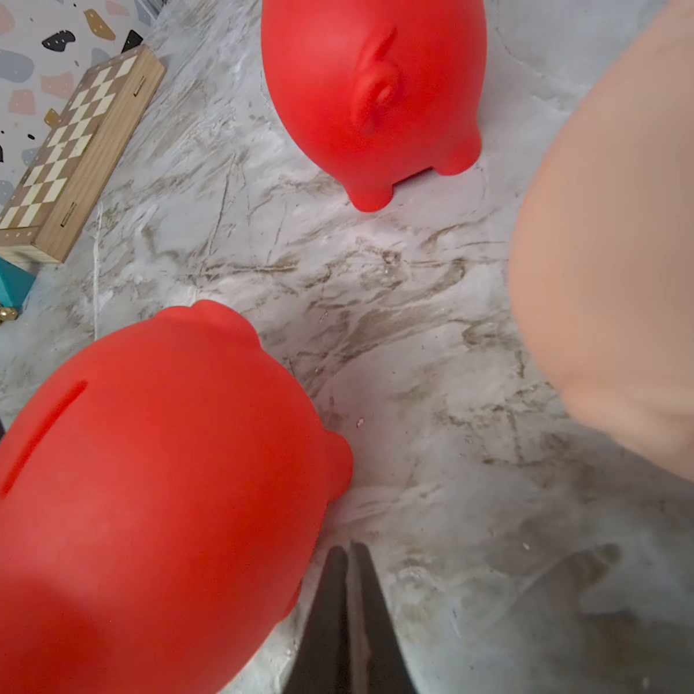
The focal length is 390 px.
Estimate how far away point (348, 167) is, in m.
0.18
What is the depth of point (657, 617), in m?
0.11
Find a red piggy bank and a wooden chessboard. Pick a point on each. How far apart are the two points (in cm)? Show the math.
Red piggy bank: pixel (373, 68), depth ≈ 14.0 cm
Wooden chessboard: pixel (50, 206), depth ≈ 36.4 cm
Gap across the image ≈ 28.9 cm
Depth gap = 36.4 - 14.0 = 22.4 cm
Straight-line distance = √(gap across the image² + depth gap²) = √(28.9² + 22.4²) = 36.6 cm
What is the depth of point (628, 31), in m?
0.19
